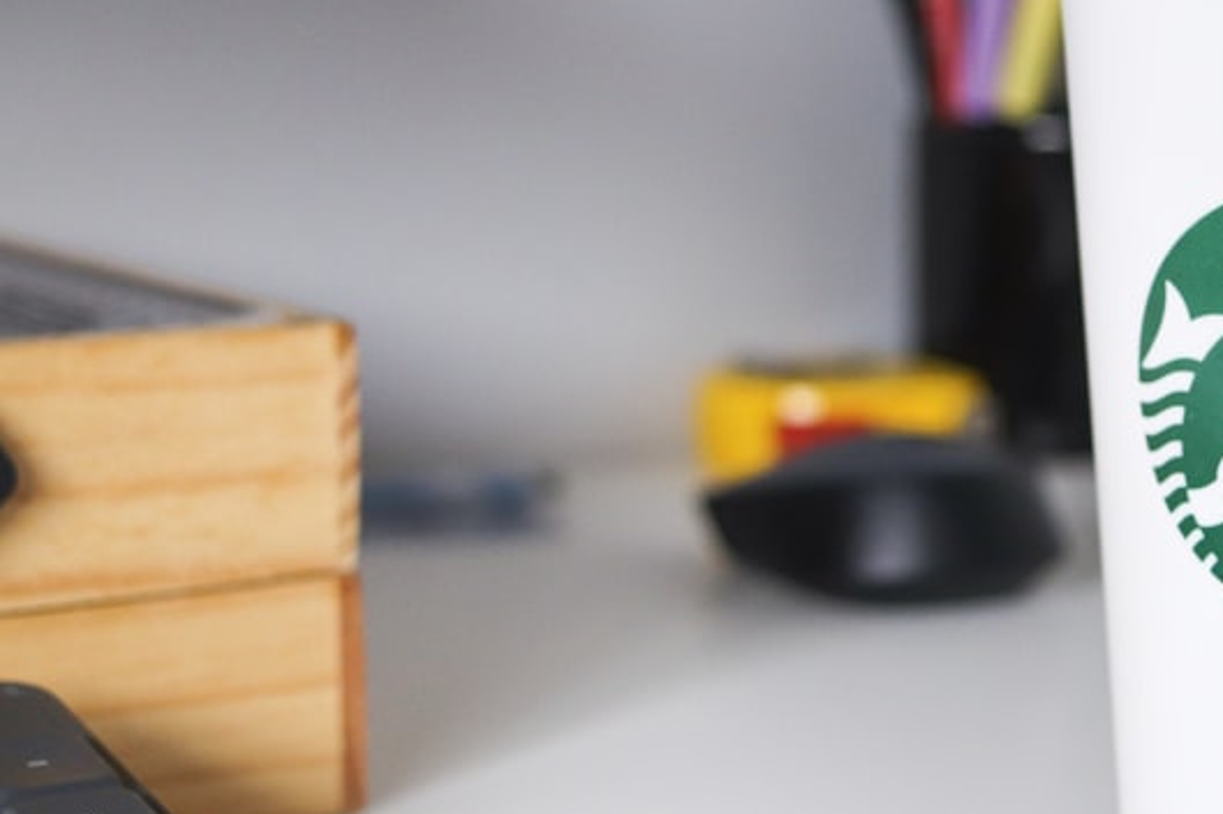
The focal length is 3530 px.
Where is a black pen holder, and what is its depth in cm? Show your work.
Location: (1004, 271)
Edges: (974, 123), (1043, 452)
Apparent span = sqrt((1043 - 974)^2 + (452 - 123)^2) = 336 px
Real span ≈ 8.6 cm
Distance from the camera = focal length * real span / apparent span = 3530 * 8.6 / 336 = 90.4 cm
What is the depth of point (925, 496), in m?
0.739
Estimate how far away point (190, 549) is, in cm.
57.5
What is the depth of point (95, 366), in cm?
56.5
